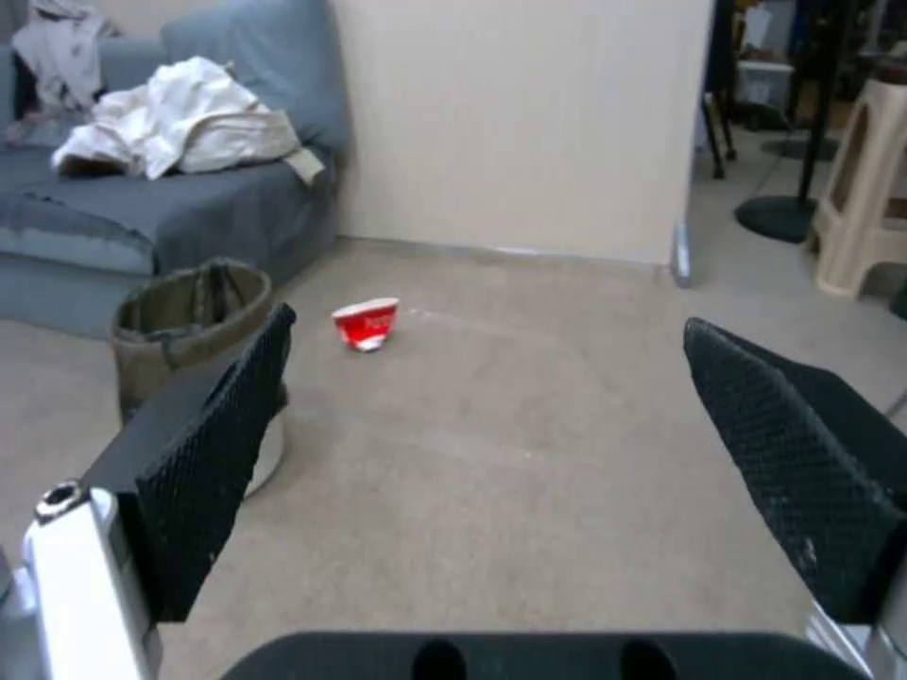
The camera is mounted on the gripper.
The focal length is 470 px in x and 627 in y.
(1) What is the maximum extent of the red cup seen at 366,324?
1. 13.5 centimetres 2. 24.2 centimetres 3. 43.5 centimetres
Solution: 1
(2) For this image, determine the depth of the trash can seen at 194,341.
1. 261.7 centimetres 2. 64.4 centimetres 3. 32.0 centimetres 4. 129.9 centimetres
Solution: 2
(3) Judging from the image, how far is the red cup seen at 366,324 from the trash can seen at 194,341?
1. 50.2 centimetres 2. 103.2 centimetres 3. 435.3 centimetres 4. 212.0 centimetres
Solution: 1
